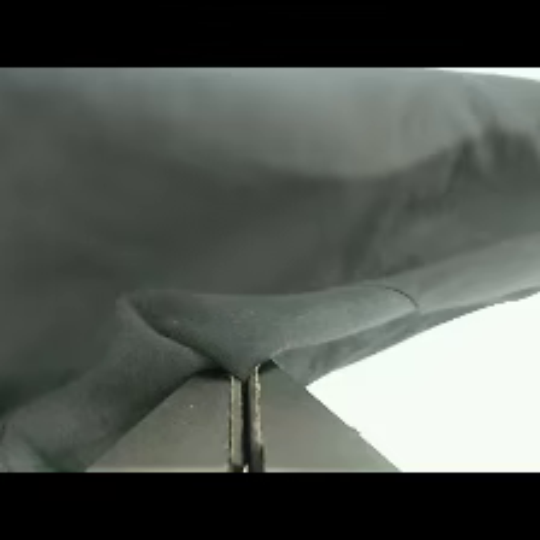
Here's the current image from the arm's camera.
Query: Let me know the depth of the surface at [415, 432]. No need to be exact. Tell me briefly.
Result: Along the camera's viewing axis, the surface at [415, 432] is 0.45 meters out.
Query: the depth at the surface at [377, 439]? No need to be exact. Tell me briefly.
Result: The surface at [377, 439] appears at a camera distance of 0.42 meters.
